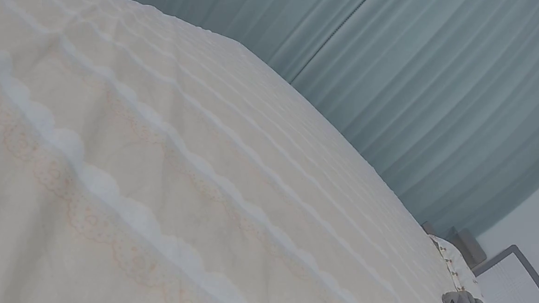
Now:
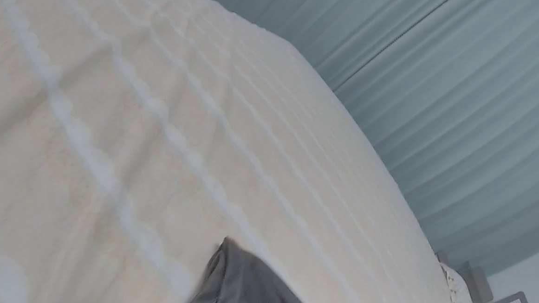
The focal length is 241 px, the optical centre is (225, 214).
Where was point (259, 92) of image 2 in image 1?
[217, 94]
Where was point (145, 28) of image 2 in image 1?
[54, 35]
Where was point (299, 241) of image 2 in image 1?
[312, 290]
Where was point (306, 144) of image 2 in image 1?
[284, 148]
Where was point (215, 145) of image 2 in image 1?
[168, 180]
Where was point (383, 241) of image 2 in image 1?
[385, 239]
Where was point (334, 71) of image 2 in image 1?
[287, 63]
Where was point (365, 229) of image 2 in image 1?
[368, 234]
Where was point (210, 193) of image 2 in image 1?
[171, 270]
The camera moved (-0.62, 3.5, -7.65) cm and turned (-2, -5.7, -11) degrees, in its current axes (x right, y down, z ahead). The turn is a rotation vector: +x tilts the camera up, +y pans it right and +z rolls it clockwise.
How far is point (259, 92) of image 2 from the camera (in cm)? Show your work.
Match in image 1: (217, 94)
Lens distortion: too large to triangulate
Depth by eye ≈ 36.4 cm
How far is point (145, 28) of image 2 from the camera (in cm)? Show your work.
Match in image 1: (54, 35)
Lens distortion: too large to triangulate
Depth by eye ≈ 24.1 cm
